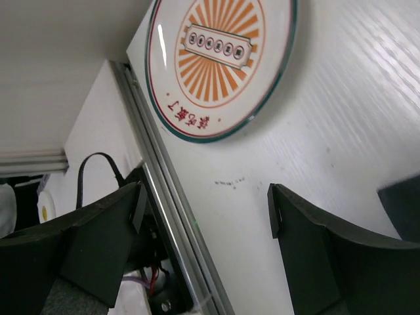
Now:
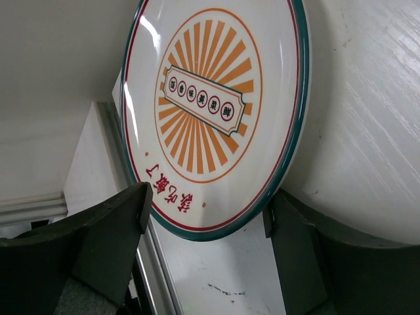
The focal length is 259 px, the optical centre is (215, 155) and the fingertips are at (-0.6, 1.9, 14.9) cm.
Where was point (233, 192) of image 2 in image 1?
[240, 105]
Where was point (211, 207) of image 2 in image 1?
[225, 120]
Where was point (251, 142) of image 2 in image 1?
[256, 70]
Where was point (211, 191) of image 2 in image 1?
[225, 110]
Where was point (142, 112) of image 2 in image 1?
[163, 63]
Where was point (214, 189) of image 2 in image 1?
[227, 108]
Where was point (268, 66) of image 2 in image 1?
[269, 18]
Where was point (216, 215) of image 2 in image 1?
[227, 123]
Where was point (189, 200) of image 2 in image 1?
[206, 120]
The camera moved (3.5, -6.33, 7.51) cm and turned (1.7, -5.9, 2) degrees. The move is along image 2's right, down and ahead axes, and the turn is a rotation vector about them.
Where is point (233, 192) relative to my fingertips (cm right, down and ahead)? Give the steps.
Same point in image 1: (240, 105)
Lens distortion: small
Corrected for the turn = (240, 105) rotated by (-1.7, 5.9, -2) degrees = (265, 111)
Shift in y = 111 - 192 = -81 px
Pixels from centre = 111 - 155 = -44 px
Depth = (focal length × move down - pixels from centre × move ahead) / shift = (259 × (-6.33) - (-44) × 7.51) / (-81) = (-1639.47 - (-330.44)) / (-81) = -1309.03 / (-81) = 16.2 cm
Right of the camera = (x - centre x) × depth / focal length = (233 - 215) × 16.2 / 259 = 1.1 cm
Down from the camera = (y - centre y) × depth / focal length = (192 - 155) × 16.2 / 259 = 2.3 cm
From the fingertips = (right, down, depth) - fingertips = (1.1, 2.3, 16.2) - (-0.6, 1.9, 14.9) = (1.7, 0.4, 1.3) cm
Between the fingers? maybe
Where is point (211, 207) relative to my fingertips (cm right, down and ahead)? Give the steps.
Same point in image 1: (225, 120)
Lens distortion: small
Corrected for the turn = (225, 120) rotated by (-1.7, 5.9, -2) degrees = (251, 127)
Shift in y = 127 - 207 = -80 px
Pixels from centre = 127 - 155 = -28 px
Depth = (focal length × move down - pixels from centre × move ahead) / shift = (259 × (-6.33) - (-28) × 7.51) / (-80) = (-1639.47 - (-210.28)) / (-80) = -1429.19 / (-80) = 17.9 cm
Right of the camera = (x - centre x) × depth / focal length = (211 - 215) × 17.9 / 259 = -0.3 cm
Down from the camera = (y - centre y) × depth / focal length = (207 - 155) × 17.9 / 259 = 3.6 cm
From the fingertips = (right, down, depth) - fingertips = (-0.3, 3.6, 17.9) - (-0.6, 1.9, 14.9) = (0.3, 1.7, 3.0) cm
Between the fingers? no
